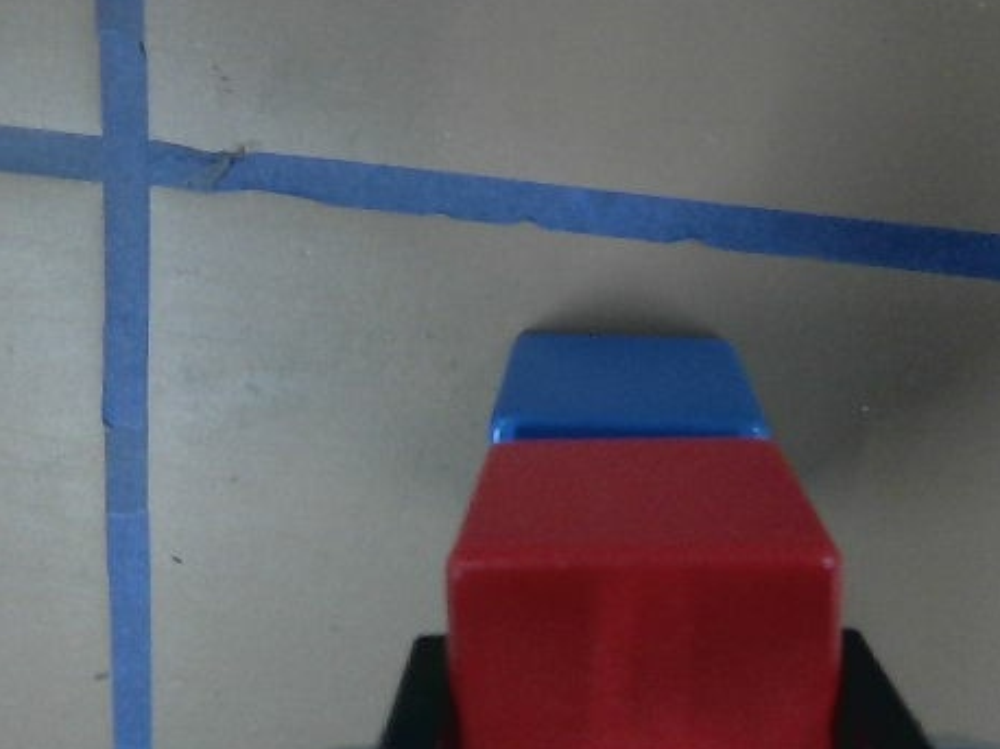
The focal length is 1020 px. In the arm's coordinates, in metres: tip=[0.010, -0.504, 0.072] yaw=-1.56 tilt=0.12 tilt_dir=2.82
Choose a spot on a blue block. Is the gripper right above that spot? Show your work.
Blue block: pixel (570, 385)
Going straight down, the gripper lands at: (633, 686)
Error right in the image ≈ -0.011 m
Error up in the image ≈ 0.037 m
Image right, in the arm's axes = (cos(yaw), sin(yaw)) = (cos(-1.56), sin(-1.56)) = (0.011, -1.000)
Image up, in the arm's axes = (-sin(yaw), cos(yaw)) = (1.000, 0.011)
Move = error right × image right + error up × image up = -0.011 × (0.011, -1.000) + 0.037 × (1.000, 0.011) = (0.037, 0.011) m
Target = tip + move = (0.010, -0.504) + (0.037, 0.011) = (0.047, -0.493) m
Distance to move = √(0.037² + 0.011²) = 0.039 m
Lined up (within 0.02 m)? 0.039 ≥ 0.02, so no
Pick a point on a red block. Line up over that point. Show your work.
Red block: pixel (645, 588)
Going straight down, the gripper lands at: (633, 686)
Error right in the image ≈ 0.001 m
Error up in the image ≈ 0.024 m
Image right, in the arm's axes = (cos(yaw), sin(yaw)) = (cos(-1.56), sin(-1.56)) = (0.011, -1.000)
Image up, in the arm's axes = (-sin(yaw), cos(yaw)) = (1.000, 0.011)
Move = error right × image right + error up × image up = 0.001 × (0.011, -1.000) + 0.024 × (1.000, 0.011) = (0.024, -0.001) m
Target = tip + move = (0.010, -0.504) + (0.024, -0.001) = (0.034, -0.505) m
Distance to move = √(0.024² + (-0.001)²) = 0.024 m
Lined up before moving (within 0.02 m)? 0.024 ≥ 0.02, so no
